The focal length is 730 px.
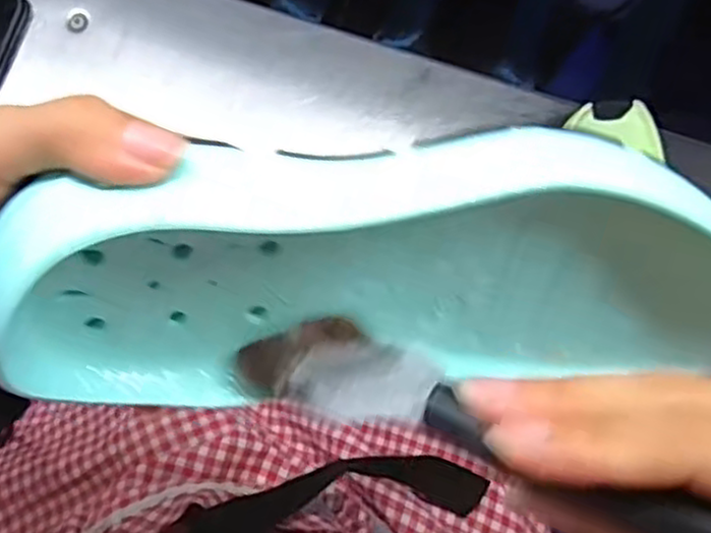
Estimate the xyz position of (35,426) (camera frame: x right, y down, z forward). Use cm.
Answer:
(-24.4, 12.1, 53.2)

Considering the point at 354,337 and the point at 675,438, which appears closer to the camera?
the point at 675,438

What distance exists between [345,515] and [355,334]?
0.29m

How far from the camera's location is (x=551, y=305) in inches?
9.80

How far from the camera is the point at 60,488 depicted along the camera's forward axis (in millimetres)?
485

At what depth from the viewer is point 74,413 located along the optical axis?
524 mm

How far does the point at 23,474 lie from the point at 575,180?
0.44m

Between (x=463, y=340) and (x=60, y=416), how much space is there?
39.1 centimetres

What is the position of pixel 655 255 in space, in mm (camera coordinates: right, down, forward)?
(84, -5, 230)

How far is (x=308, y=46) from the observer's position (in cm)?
56.3

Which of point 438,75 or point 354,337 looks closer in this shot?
point 354,337

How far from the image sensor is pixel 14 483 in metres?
0.49

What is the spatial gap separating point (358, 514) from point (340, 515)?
0.46 inches

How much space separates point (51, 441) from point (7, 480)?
3.8cm

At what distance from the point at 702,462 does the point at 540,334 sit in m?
0.08

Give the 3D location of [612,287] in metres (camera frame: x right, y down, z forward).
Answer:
(0.076, 0.005, 0.244)

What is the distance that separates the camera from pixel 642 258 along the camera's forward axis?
232 mm

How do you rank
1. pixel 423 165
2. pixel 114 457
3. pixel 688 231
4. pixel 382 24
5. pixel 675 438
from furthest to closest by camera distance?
pixel 382 24
pixel 114 457
pixel 688 231
pixel 423 165
pixel 675 438

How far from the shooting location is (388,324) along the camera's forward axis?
0.23 metres

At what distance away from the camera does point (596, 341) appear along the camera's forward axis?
25.8 cm

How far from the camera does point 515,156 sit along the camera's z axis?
0.20m

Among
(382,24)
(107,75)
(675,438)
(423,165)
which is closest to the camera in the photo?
(675,438)
